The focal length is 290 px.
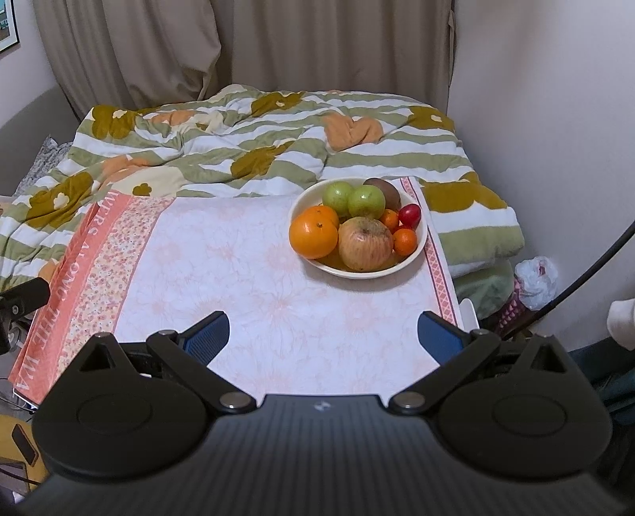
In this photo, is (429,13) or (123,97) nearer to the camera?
(429,13)

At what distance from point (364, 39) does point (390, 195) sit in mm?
1168

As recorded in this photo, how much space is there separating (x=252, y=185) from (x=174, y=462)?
782 mm

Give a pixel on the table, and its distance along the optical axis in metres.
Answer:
(246, 262), 0.416 metres

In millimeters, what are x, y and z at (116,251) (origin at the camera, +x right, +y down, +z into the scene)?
(-364, 13, 438)

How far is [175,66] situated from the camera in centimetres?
114.1

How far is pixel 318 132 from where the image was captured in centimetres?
91.0

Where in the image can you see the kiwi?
(384,189)

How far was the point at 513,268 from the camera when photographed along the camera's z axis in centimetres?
79.4

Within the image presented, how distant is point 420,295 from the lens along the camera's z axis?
1.219 ft

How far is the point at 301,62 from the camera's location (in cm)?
128.1

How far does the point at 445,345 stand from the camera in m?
0.105

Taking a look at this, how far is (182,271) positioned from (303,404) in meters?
0.406

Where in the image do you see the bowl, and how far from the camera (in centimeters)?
[422,242], 38.6 centimeters

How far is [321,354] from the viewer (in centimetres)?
32.7

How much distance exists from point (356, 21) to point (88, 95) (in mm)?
1511

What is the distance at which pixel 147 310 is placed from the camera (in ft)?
1.192

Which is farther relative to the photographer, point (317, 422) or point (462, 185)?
point (462, 185)

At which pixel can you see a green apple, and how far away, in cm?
(367, 201), 38.9 cm

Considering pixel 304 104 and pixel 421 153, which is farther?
pixel 304 104

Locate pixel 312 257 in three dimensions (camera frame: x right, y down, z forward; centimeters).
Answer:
(-1.0, 1.6, 35.7)
